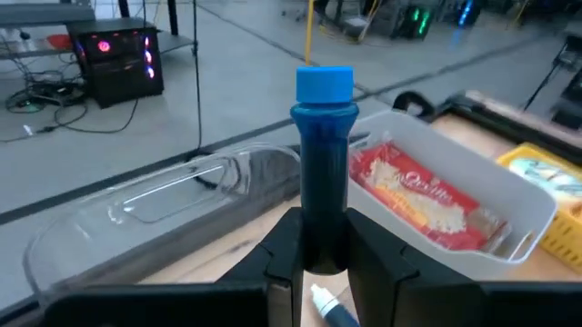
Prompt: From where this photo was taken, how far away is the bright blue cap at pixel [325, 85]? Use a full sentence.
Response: From where the picture was taken, the bright blue cap at pixel [325, 85] is about 8.1 centimetres away.

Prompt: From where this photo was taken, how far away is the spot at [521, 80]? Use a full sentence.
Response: From where the picture was taken, the spot at [521, 80] is about 334.9 centimetres away.

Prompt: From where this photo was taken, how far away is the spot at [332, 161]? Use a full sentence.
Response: From where the picture was taken, the spot at [332, 161] is about 8.5 centimetres away.

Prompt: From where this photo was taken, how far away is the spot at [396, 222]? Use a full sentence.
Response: From where the picture was taken, the spot at [396, 222] is about 26.0 centimetres away.

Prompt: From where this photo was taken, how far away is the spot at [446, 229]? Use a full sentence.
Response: From where the picture was taken, the spot at [446, 229] is about 27.7 centimetres away.

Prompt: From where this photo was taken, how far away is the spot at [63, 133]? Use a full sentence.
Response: From where the picture was taken, the spot at [63, 133] is about 165.6 centimetres away.

